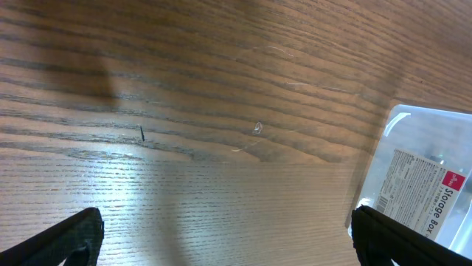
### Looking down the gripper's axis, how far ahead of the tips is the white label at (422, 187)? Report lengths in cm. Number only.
9.2

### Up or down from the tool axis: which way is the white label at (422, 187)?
down

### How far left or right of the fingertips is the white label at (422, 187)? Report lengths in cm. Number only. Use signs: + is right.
+15.9

